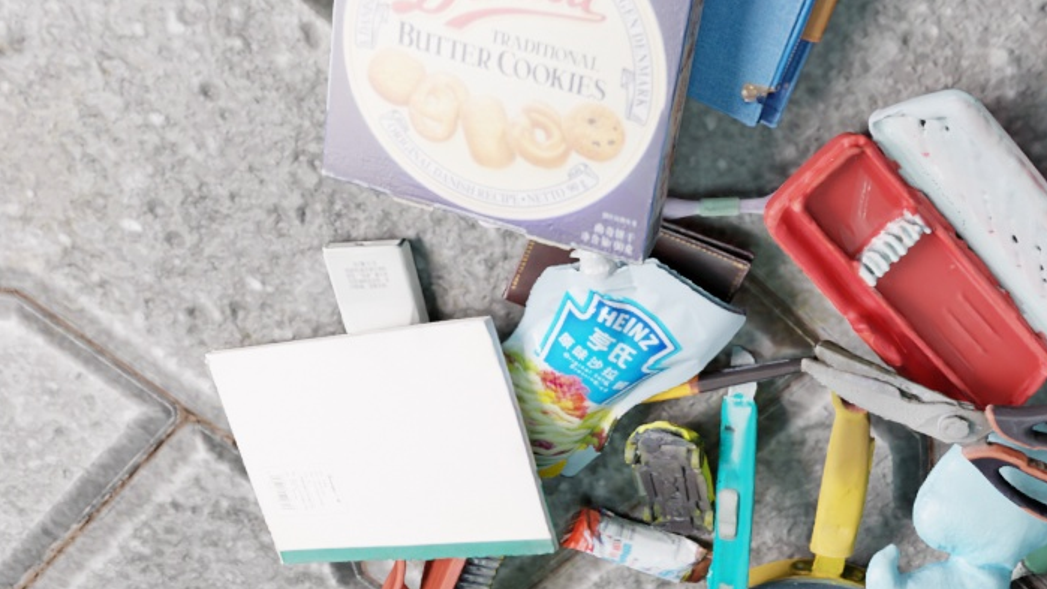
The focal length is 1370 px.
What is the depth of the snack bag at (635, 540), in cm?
91.3
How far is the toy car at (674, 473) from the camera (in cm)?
86.6
